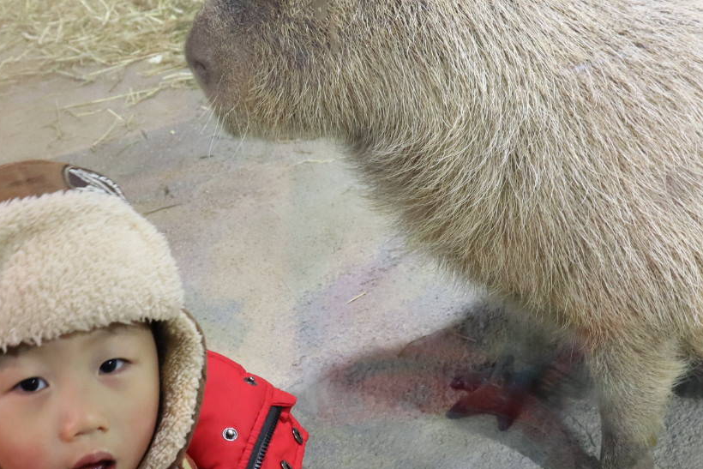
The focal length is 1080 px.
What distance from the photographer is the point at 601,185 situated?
58.8 inches

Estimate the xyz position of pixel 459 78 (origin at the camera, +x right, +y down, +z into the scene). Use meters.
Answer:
(0.15, -0.22, 1.53)

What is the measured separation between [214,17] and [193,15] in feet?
2.56

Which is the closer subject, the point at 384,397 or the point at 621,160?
the point at 621,160

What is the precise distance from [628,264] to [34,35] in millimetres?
1548

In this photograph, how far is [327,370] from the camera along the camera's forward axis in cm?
192

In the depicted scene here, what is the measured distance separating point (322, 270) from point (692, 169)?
0.85m

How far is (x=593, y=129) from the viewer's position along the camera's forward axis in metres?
1.50

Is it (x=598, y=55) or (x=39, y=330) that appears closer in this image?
(x=39, y=330)

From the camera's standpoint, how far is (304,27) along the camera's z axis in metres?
1.57

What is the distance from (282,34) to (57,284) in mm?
765

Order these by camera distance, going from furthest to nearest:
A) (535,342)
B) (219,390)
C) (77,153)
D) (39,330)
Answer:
(77,153), (535,342), (219,390), (39,330)

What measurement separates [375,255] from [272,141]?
48cm

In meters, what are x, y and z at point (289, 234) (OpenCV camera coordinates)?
(-0.13, 0.00, 2.23)

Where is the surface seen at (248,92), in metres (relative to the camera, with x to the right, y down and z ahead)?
(-0.15, -0.21, 1.63)

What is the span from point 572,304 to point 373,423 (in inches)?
17.1

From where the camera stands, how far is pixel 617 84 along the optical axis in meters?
1.50

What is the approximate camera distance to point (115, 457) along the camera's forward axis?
3.19 ft

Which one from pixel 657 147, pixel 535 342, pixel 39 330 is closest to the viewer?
pixel 39 330

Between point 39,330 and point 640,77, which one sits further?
point 640,77

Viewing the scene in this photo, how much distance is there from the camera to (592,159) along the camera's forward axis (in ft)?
4.91

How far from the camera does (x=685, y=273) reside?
1506 millimetres

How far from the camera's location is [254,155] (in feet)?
7.82
